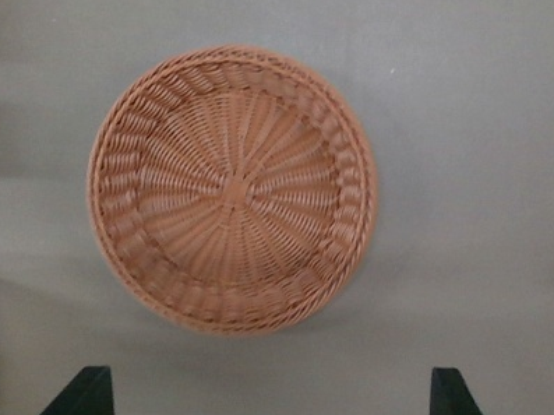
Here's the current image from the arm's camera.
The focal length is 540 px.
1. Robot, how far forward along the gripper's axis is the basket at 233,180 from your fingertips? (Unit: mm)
Approximately 431mm.
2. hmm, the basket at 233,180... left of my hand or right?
Left.
